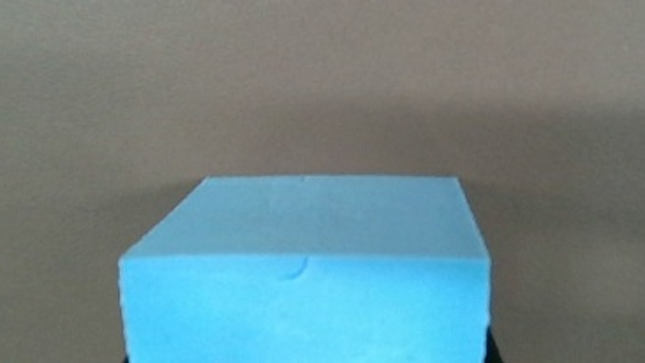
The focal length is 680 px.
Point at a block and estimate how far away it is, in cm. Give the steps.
Position in the image: (305, 312)
Edges: (127, 340), (483, 340)
Size in the image = 483 − 127 = 356 px
Real size ≈ 5.9 cm
Distance from the camera = focal length × real size ÷ size in the image = 680 × 5.9 ÷ 356 = 11.3 cm
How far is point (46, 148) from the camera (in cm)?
16.4
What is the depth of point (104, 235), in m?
0.167
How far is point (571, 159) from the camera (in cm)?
16.5
